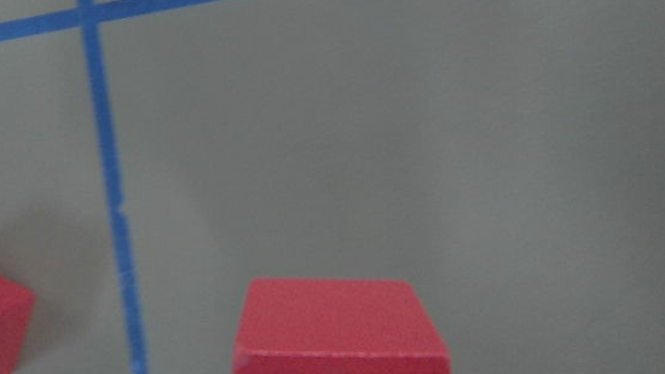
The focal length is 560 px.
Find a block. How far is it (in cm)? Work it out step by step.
Location: (317, 341)
Edges: (236, 340), (441, 340)
Apparent size = 441 - 236 = 205 px
True size ≈ 4.6 cm
Distance from the camera = focal length × true size / apparent size = 560 × 4.6 / 205 = 12.6 cm
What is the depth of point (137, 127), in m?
0.284
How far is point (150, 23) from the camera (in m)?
0.281
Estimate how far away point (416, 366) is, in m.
0.121
